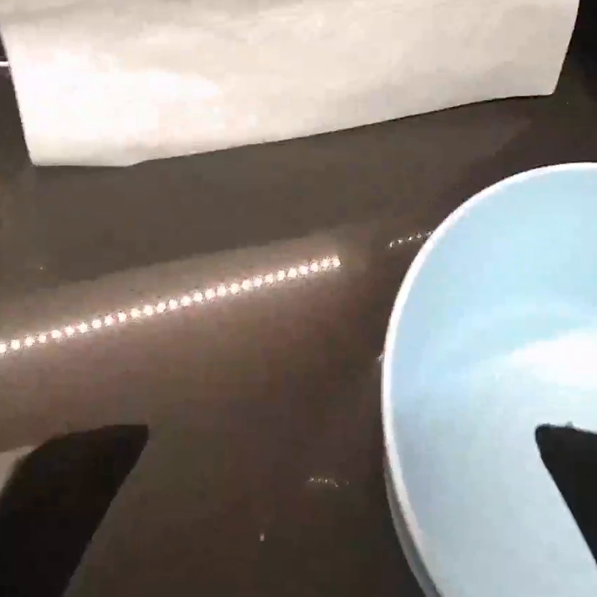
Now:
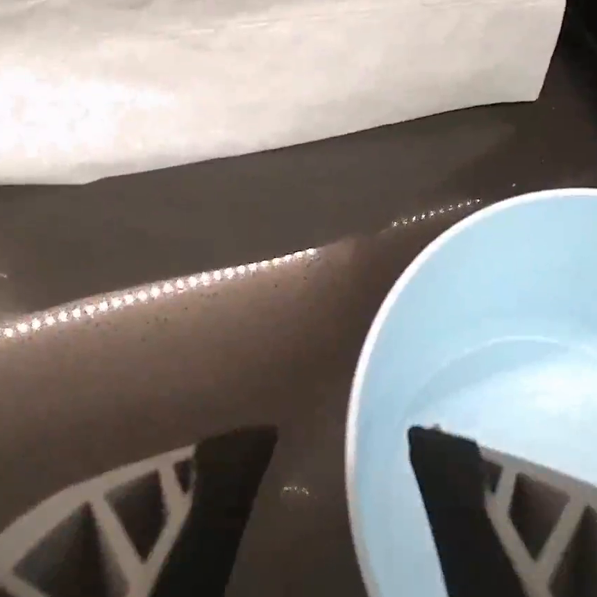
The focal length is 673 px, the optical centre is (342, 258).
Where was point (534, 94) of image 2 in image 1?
[550, 89]
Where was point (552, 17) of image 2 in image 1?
[566, 15]
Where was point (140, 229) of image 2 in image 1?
[180, 208]
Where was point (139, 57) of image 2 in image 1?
[182, 48]
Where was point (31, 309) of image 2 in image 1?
[78, 279]
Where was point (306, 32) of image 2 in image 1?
[336, 26]
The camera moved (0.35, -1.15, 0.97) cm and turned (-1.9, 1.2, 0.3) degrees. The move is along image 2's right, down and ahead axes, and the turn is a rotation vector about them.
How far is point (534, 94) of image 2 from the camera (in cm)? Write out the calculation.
In image 1: (550, 89)
Lens distortion: small
Corrected for the turn = (550, 89) rotated by (1.9, -1.2, -0.3) degrees = (535, 65)
Shift in y = 65 − 94 = -29 px
Pixels from centre = 65 − 258 = -193 px
Depth = (focal length × move down − pixels from centre × move ahead) / shift = (673 × (-1.15) − (-193) × 0.97) / (-29) = (-773.95 − (-187.21)) / (-29) = -586.74 / (-29) = 20.2 cm
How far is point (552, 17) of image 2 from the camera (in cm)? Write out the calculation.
In image 1: (566, 15)
Lens distortion: small
Corrected for the turn = (566, 15) rotated by (1.9, -1.2, -0.3) degrees = (552, -10)
Shift in y = -10 − 17 = -27 px
Pixels from centre = -10 − 258 = -268 px
Depth = (focal length × move down − pixels from centre × move ahead) / shift = (673 × (-1.15) − (-268) × 0.97) / (-27) = (-773.95 − (-259.96)) / (-27) = -513.99 / (-27) = 19.0 cm
